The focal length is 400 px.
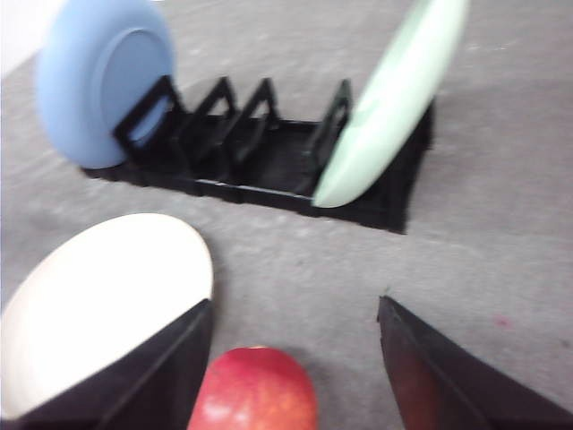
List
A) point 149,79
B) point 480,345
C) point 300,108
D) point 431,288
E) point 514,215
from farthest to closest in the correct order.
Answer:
point 300,108 > point 149,79 > point 514,215 > point 431,288 > point 480,345

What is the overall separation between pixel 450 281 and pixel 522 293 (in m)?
0.048

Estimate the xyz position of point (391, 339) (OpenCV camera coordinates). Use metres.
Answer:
(0.026, 0.033, 0.109)

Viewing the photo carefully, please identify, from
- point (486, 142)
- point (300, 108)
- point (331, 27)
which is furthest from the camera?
point (331, 27)

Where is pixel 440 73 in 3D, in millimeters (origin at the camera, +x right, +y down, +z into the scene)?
(85, -82, 238)

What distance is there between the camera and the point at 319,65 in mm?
553

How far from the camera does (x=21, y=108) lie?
0.700 meters

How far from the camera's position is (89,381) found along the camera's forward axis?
0.079 metres

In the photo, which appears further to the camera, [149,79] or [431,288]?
[149,79]

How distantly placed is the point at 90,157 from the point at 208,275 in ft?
0.628

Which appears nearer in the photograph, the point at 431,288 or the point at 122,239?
the point at 431,288

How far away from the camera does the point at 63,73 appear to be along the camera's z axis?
13.78 inches

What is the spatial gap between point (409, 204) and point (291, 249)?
0.374ft

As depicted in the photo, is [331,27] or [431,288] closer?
[431,288]

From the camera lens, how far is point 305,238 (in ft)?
1.218

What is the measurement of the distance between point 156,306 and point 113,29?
0.838 ft

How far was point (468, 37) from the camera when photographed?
50.6cm

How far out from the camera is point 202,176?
435 millimetres

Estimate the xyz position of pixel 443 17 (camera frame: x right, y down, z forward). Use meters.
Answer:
(0.083, -0.110, 0.227)

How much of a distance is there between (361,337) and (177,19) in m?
0.726

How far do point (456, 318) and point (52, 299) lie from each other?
372 millimetres

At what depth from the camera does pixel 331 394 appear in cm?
28.0

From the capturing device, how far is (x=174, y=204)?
446 millimetres
